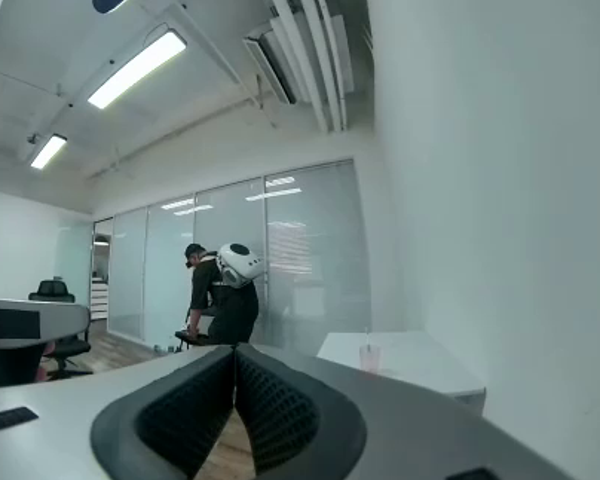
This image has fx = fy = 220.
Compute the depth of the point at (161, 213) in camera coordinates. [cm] 303 cm
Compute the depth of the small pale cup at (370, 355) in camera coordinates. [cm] 80 cm
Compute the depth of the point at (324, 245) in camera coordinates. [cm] 242 cm
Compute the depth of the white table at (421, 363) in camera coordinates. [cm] 88 cm
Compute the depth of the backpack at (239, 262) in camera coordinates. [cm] 181 cm
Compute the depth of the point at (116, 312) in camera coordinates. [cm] 302 cm
